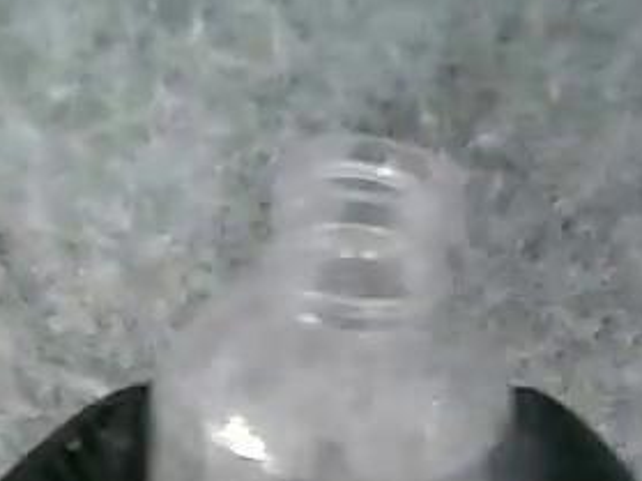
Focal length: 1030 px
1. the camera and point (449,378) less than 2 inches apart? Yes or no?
no
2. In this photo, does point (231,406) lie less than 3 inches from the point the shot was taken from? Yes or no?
no
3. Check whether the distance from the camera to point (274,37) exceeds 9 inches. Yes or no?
no
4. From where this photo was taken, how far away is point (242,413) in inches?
4.9 inches or so.
